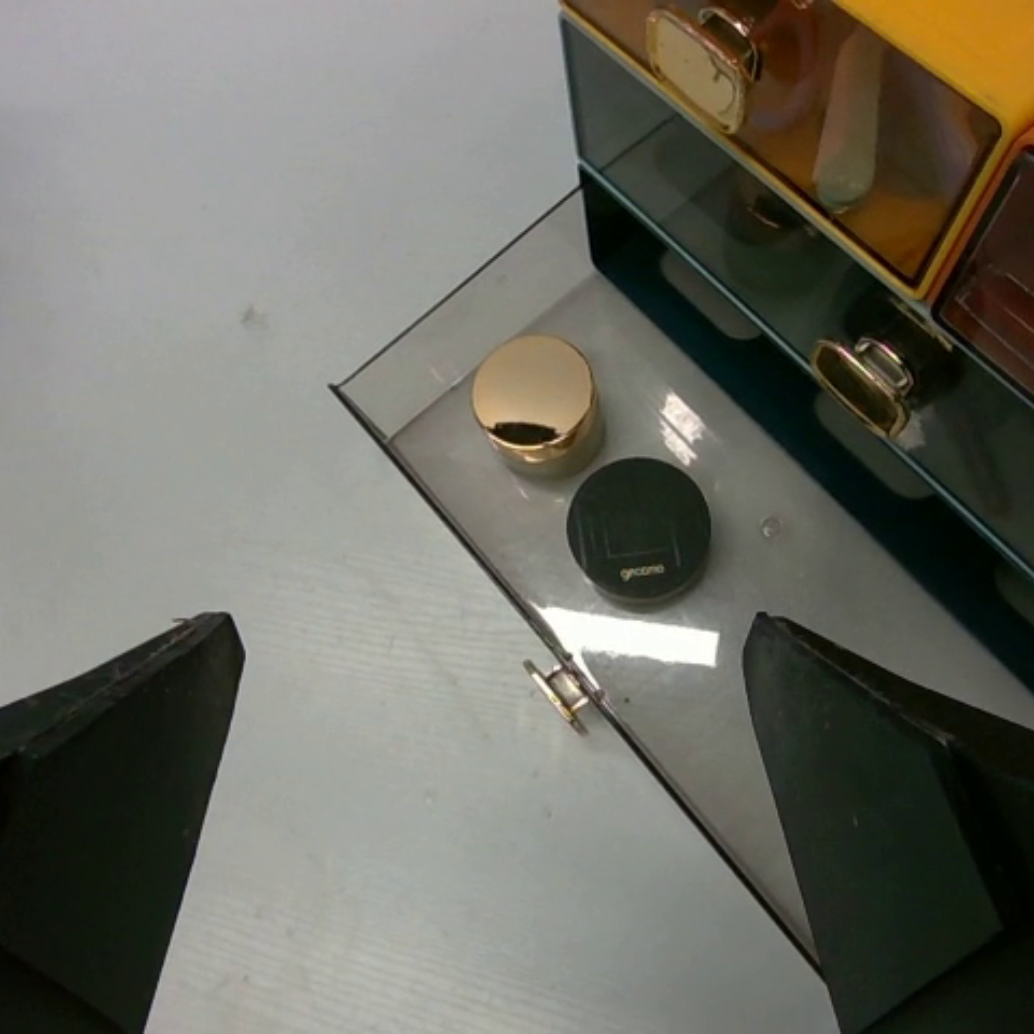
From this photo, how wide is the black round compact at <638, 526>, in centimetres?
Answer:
6.1 cm
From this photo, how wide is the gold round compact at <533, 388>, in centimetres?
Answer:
5.5 cm
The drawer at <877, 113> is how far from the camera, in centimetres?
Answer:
20.6 cm
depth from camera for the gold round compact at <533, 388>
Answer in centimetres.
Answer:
37.4 cm
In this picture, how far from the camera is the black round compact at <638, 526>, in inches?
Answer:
14.4 in
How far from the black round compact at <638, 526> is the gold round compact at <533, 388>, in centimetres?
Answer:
7.6 cm
